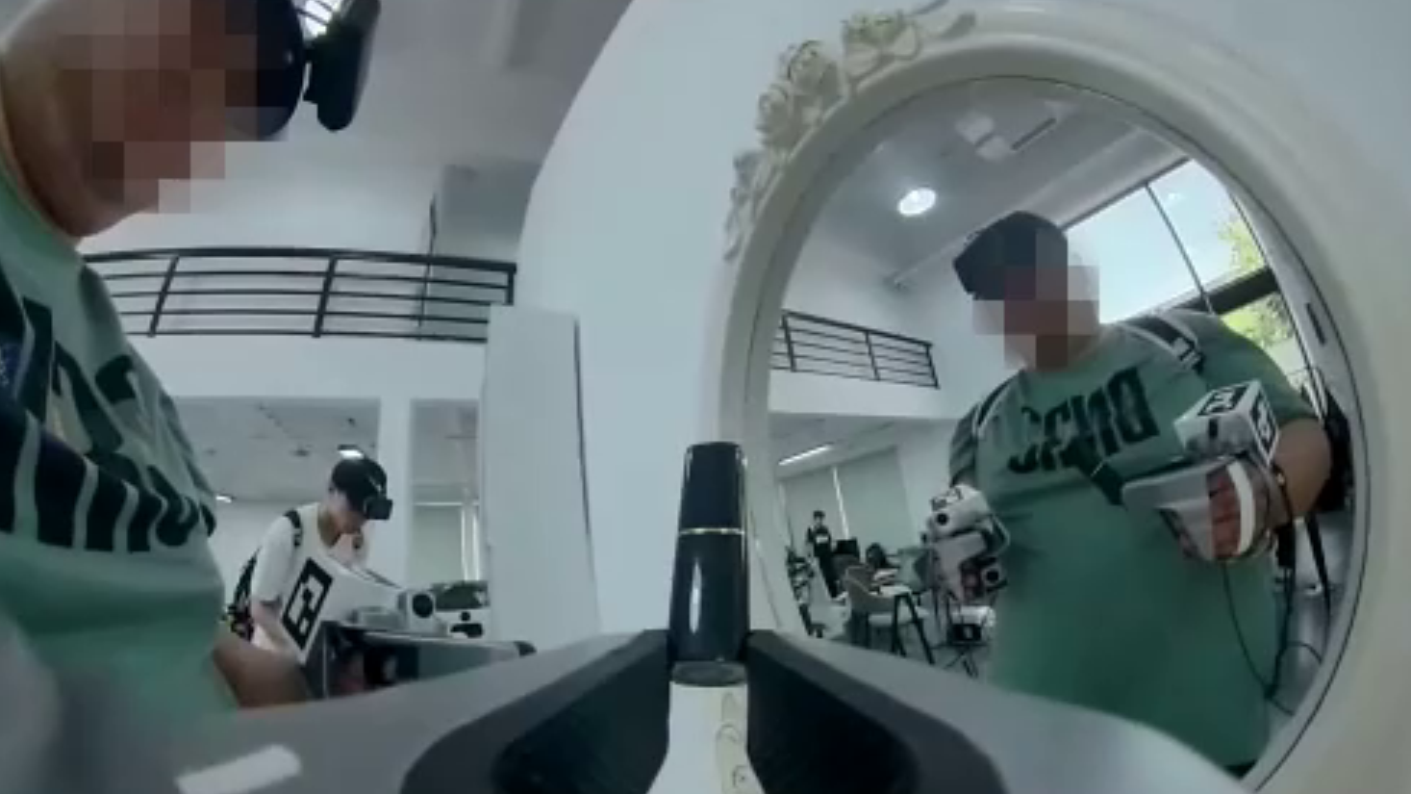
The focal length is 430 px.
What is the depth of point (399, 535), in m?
2.42
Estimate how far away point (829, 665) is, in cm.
8.4
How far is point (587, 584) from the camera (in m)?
1.01
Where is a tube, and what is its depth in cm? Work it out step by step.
Pixel: (705, 544)
Edges: (708, 443), (708, 671)
Span in the image = 671 − 443 = 228 px
Physical span ≈ 6.6 cm
Distance from the camera = focal length × physical span ÷ span in the image = 430 × 6.6 ÷ 228 = 12.4 cm
